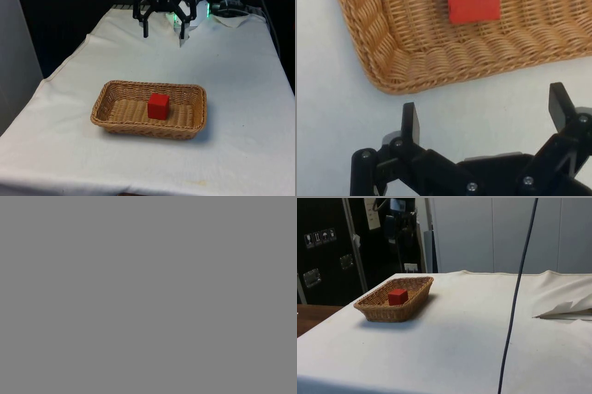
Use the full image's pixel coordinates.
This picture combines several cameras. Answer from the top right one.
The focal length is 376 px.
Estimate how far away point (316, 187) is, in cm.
55.9
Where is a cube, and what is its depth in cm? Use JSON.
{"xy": [473, 8], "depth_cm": 36.7}
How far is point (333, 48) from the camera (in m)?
0.46
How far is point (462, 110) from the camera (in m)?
0.49
